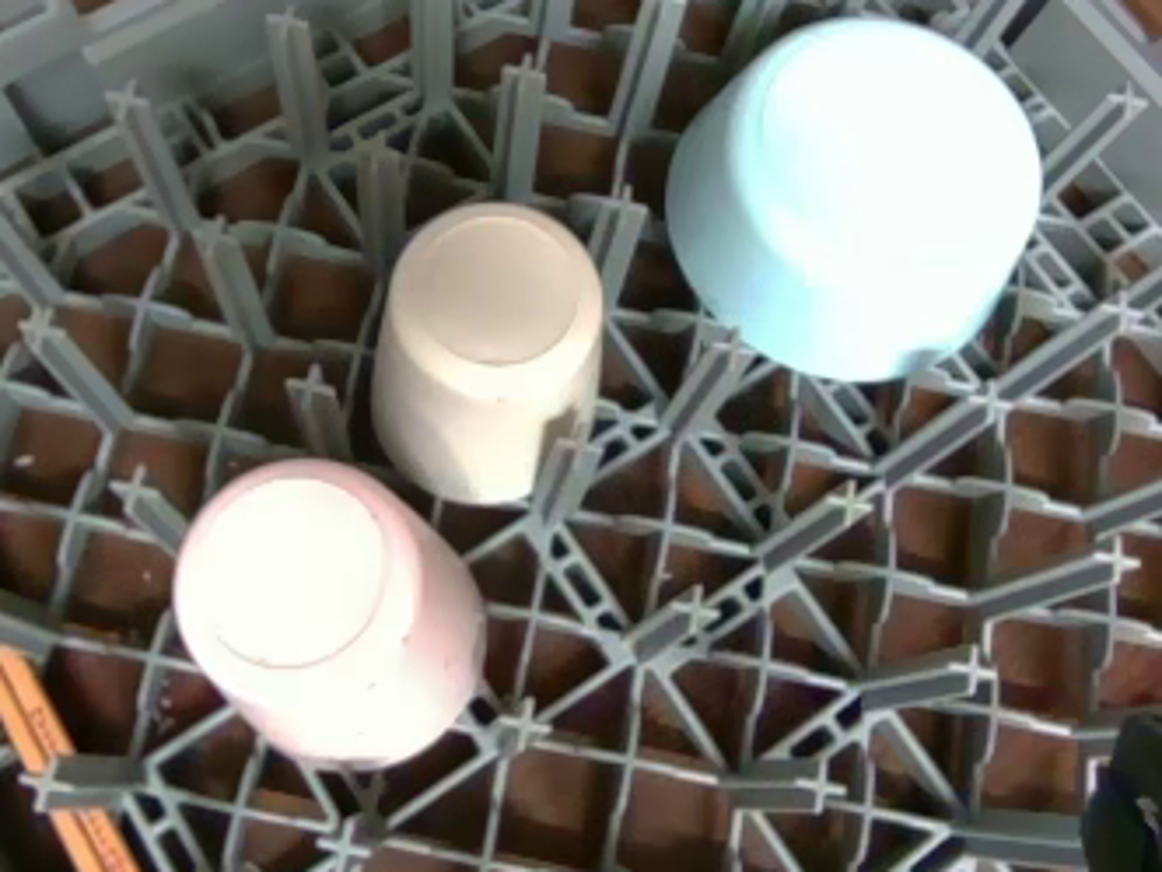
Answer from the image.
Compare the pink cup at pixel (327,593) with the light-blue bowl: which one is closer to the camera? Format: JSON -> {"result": "pink cup"}
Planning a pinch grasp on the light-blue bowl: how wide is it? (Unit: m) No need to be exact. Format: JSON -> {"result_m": 0.11}
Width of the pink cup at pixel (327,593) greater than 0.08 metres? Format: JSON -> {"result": false}
